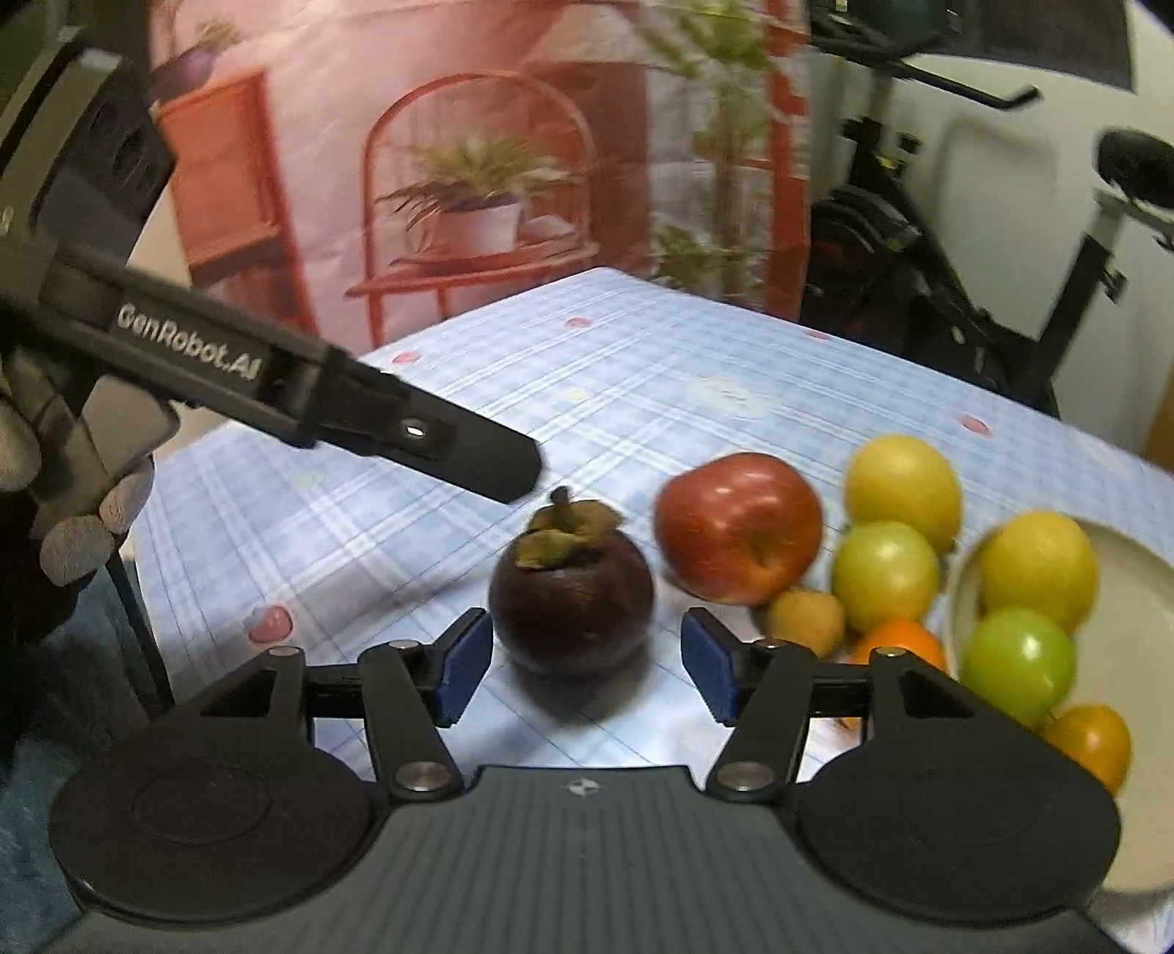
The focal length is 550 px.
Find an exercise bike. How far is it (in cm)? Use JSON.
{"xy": [882, 282], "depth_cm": 100.9}
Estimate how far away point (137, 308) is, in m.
0.072
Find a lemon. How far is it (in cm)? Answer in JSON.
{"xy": [899, 478], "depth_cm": 20.4}
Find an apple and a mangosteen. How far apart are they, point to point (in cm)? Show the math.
Apple: at (735, 525), depth ≈ 19.0 cm
Mangosteen: at (572, 591), depth ≈ 16.6 cm
Offset in the image plane ≈ 6.0 cm
Depth offset = 19.0 - 16.6 = 2.4 cm
Distance = sqrt(offset in the image plane^2 + depth offset^2) = sqrt(6.0^2 + 2.4^2) = 6.5 cm
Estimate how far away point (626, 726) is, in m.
0.179
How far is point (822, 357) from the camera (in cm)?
41.6
